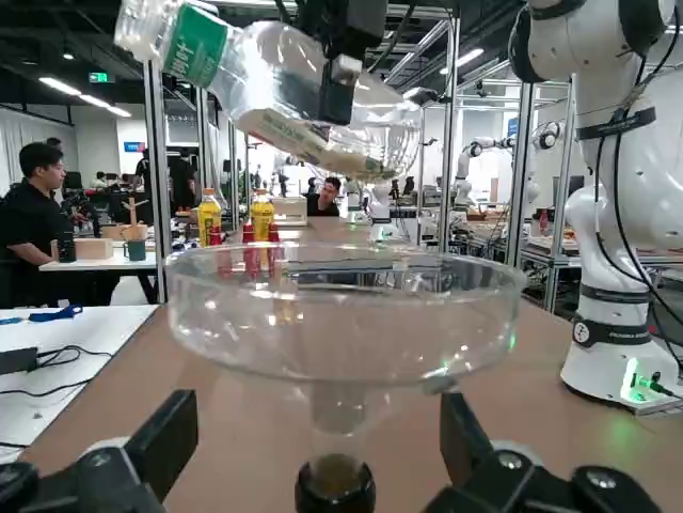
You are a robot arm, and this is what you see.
Looking at the spot at pixel (x=336, y=369) and the spot at pixel (x=582, y=437), what sits nearer the lens is the spot at pixel (x=336, y=369).
Looking at the spot at pixel (x=562, y=360) and the funnel at pixel (x=342, y=310), what sits nearer the lens is the funnel at pixel (x=342, y=310).
Looking at the spot at pixel (x=76, y=476) and the spot at pixel (x=21, y=192), what sits nearer the lens is the spot at pixel (x=76, y=476).
Looking at the spot at pixel (x=144, y=431) and the spot at pixel (x=398, y=463), what sits nearer the lens is the spot at pixel (x=144, y=431).
The actual distance between the spot at pixel (x=582, y=437) and the funnel at pixel (x=342, y=310) is close to 71.9 cm.
